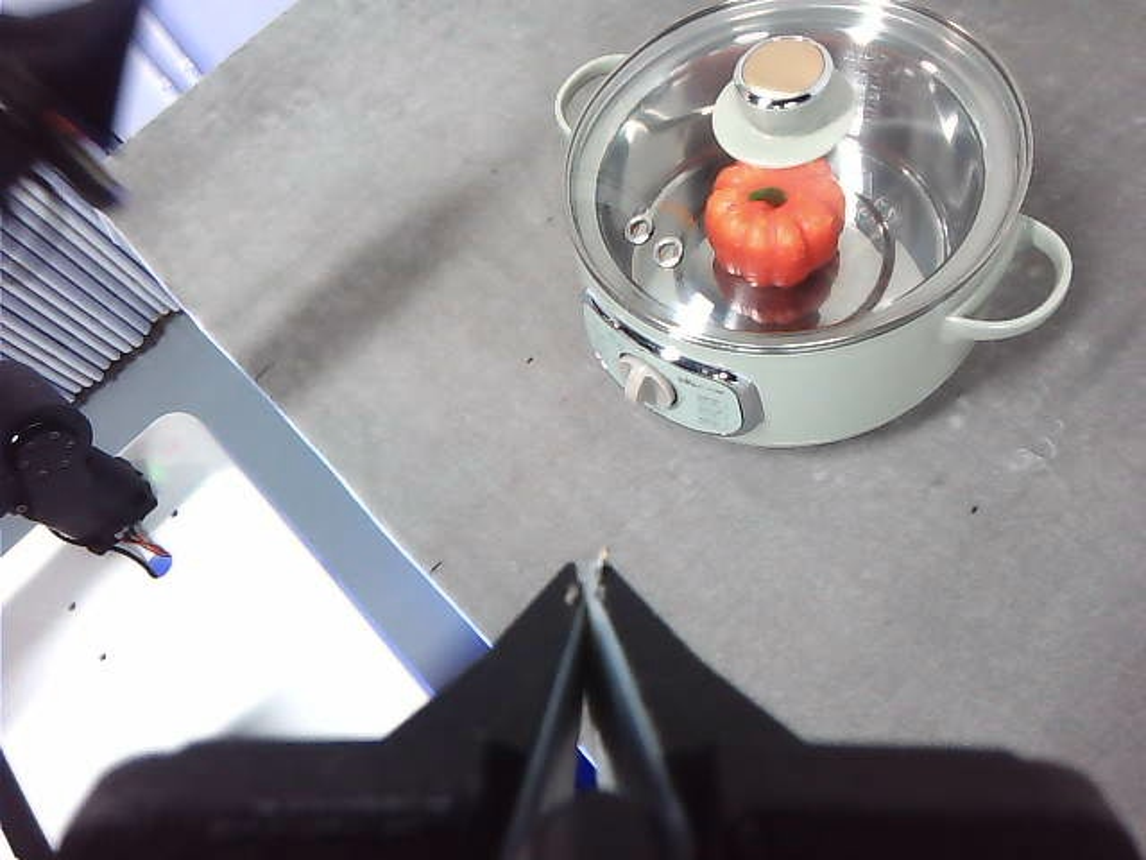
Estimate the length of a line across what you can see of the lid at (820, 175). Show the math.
Physical size ~ 23.5 cm
Opposite edges: (568, 175), (1028, 175)
Apparent size = 1028 - 568 = 460 px
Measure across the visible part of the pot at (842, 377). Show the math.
Physical size ~ 23.0 cm
Opposite edges: (584, 280), (1032, 147)
Apparent size = sqrt((1032 - 584)**2 + (280 - 147)**2) = 467 px
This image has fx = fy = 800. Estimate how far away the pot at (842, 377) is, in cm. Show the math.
Depth = focal length * physical size / apparent size = 800 * 23.0 / 467 = 39.4 cm
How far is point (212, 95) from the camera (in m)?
0.762
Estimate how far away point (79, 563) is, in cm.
57.1
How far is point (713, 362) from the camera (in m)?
0.405
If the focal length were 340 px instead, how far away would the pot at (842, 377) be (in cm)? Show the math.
Depth = focal length * physical size / apparent size = 340 * 23.0 / 467 = 16.7 cm
